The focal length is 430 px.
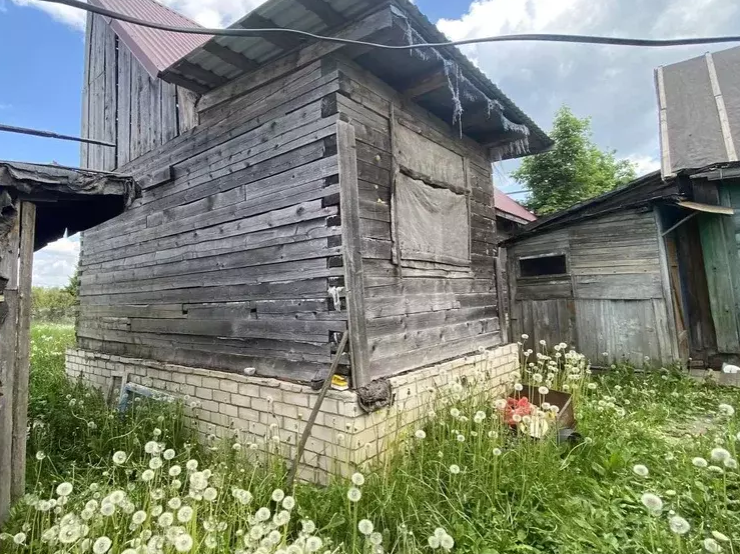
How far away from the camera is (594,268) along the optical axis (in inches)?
364

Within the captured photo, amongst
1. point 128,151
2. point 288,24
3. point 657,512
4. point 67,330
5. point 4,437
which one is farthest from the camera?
point 67,330

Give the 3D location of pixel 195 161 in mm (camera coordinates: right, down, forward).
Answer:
(-2359, -1566, 5474)

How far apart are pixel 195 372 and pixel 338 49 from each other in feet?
13.3

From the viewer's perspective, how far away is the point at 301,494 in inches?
148

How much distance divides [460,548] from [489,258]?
4575 mm

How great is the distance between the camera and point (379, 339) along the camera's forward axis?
4559mm

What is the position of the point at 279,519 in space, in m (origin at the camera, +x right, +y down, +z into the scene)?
(-0.51, 1.31, 2.39)

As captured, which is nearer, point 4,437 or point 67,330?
point 4,437

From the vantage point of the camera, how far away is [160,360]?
5.76 metres

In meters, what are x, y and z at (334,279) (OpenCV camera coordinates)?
(-0.37, 0.01, 4.21)

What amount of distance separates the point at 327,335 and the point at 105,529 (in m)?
2.31

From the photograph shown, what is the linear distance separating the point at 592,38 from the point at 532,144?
5296mm

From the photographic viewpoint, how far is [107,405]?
20.1ft

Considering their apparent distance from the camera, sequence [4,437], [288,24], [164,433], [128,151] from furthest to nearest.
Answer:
[128,151]
[164,433]
[288,24]
[4,437]

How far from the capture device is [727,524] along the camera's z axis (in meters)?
2.57

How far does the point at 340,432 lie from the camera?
13.3 feet

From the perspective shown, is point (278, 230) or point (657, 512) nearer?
point (657, 512)

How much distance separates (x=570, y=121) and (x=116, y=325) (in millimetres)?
18446

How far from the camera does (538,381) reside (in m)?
5.63

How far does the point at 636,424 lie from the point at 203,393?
17.3ft

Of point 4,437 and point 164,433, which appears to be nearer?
point 4,437

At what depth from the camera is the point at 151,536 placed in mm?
2270
